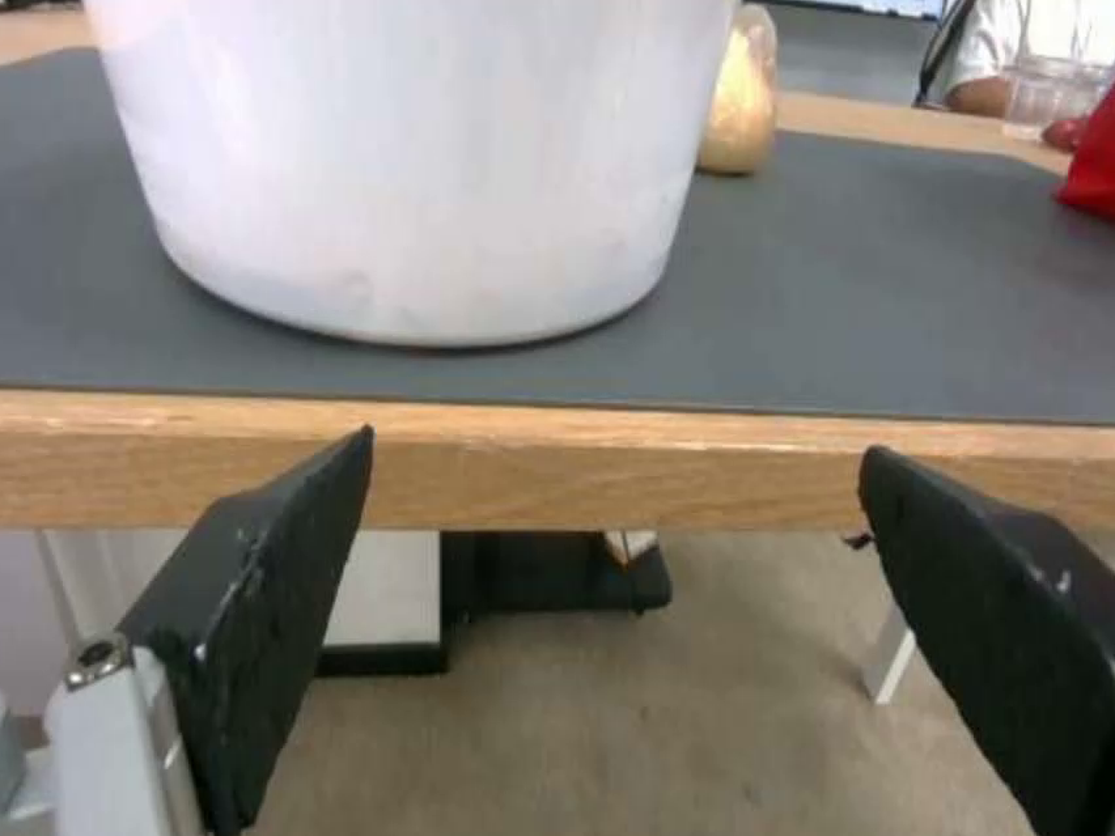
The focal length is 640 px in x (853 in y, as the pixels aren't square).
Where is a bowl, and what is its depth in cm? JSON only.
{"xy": [423, 166], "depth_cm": 17.3}
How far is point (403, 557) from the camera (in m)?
1.040
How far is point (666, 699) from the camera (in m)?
1.136
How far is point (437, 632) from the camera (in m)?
1.107
